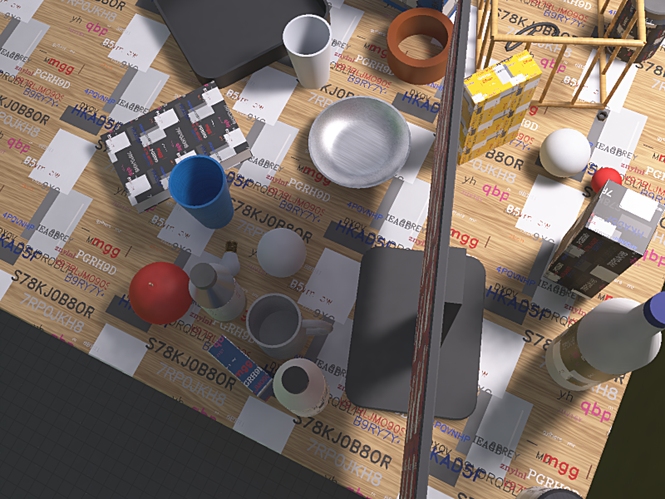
Can you see whether the bottle located at (607, 343) or pixel (608, 3) is farther from the camera?
pixel (608, 3)

what is distance of pixel (369, 303) to the camera
Give it in inches. Just the number.
36.4

What is the distance between the camera and the box located at (604, 239) in inches? Just the number.
29.4

Range to pixel (194, 349) in inches? Just the number.
36.7

Tell me the distance from the viewpoint to pixel (331, 420). Give it in inches. Just the number.
35.1

Which is at a greater distance from the camera, pixel (613, 372) or pixel (291, 329)?
pixel (291, 329)

